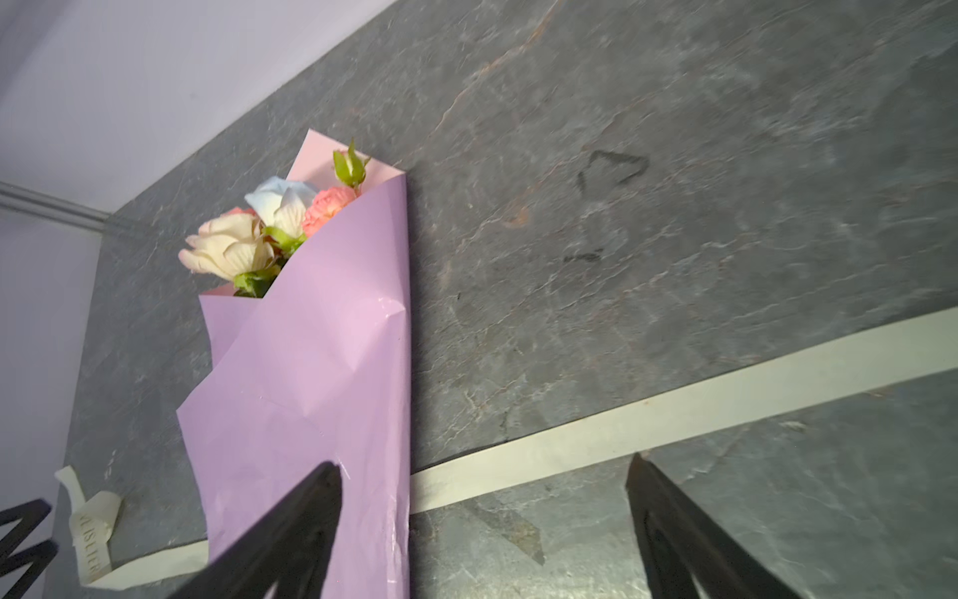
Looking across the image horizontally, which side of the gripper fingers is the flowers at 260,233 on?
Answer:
left
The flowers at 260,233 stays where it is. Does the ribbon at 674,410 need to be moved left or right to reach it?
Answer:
left
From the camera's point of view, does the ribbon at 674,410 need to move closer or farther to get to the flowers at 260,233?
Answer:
farther
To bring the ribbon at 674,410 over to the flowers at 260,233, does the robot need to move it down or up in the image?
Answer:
up
